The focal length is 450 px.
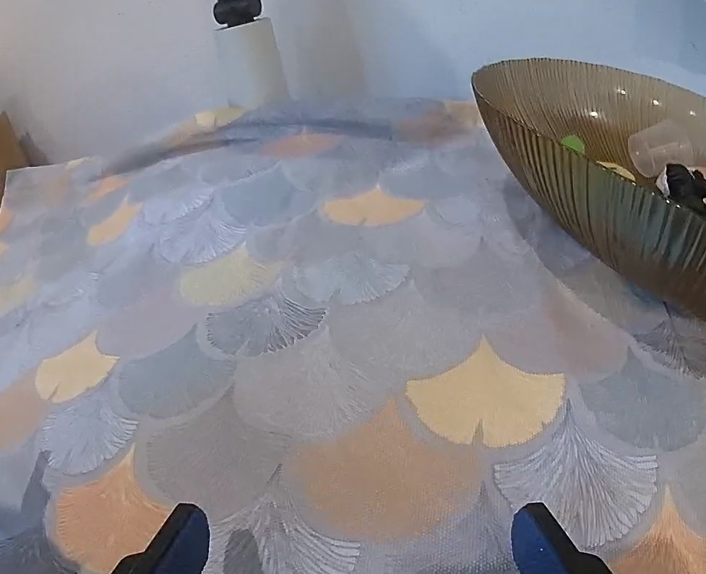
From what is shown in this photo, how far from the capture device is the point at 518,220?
23.2 cm

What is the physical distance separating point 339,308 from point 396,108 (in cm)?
19.3

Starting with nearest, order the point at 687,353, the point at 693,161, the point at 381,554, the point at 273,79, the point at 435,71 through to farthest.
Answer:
1. the point at 381,554
2. the point at 687,353
3. the point at 693,161
4. the point at 273,79
5. the point at 435,71

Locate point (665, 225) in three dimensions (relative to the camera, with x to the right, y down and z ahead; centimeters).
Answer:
(9.4, -2.4, 11.1)

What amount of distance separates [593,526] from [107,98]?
1.792ft

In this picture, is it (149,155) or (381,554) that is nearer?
(381,554)

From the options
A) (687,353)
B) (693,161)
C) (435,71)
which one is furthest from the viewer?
(435,71)

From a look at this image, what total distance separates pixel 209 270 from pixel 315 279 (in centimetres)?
6.2

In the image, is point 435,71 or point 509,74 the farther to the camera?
point 435,71

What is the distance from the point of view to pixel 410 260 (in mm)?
213

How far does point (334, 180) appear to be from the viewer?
279 millimetres

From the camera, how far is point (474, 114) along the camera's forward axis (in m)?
0.32

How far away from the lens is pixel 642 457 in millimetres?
117

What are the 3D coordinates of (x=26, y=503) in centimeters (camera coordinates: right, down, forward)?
(-13.6, 7.9, 13.0)

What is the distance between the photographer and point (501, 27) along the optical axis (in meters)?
0.32

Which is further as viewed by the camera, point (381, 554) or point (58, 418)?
point (58, 418)

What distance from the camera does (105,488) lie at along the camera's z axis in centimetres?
13.4

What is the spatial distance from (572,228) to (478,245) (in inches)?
2.20

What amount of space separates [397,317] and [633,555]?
0.13m

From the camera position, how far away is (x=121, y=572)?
0.219 ft

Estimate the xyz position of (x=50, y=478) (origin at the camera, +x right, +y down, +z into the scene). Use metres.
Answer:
(-0.125, 0.071, 0.139)

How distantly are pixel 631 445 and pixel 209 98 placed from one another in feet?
1.45

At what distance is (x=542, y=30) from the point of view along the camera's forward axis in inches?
12.35
